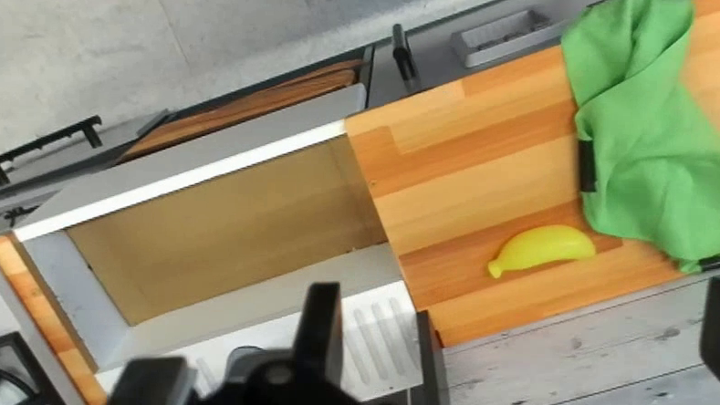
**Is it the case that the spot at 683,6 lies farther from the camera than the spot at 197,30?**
No.

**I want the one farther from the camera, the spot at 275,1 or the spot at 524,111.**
The spot at 275,1 is deeper.

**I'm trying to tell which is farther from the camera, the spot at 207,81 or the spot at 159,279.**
The spot at 207,81 is deeper.

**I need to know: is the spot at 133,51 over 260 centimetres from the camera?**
No.

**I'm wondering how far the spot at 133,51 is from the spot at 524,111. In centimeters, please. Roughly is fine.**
I'd say 78 centimetres.

